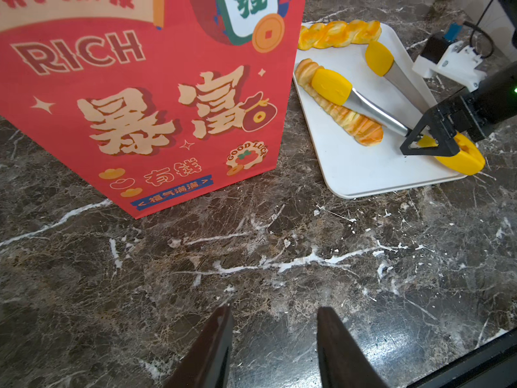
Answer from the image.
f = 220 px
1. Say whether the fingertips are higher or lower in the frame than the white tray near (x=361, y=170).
Lower
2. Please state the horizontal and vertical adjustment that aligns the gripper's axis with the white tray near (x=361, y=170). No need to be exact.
Right: 14 centimetres, down: 4 centimetres
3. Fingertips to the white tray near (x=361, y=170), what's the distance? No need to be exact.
Roughly 31 centimetres
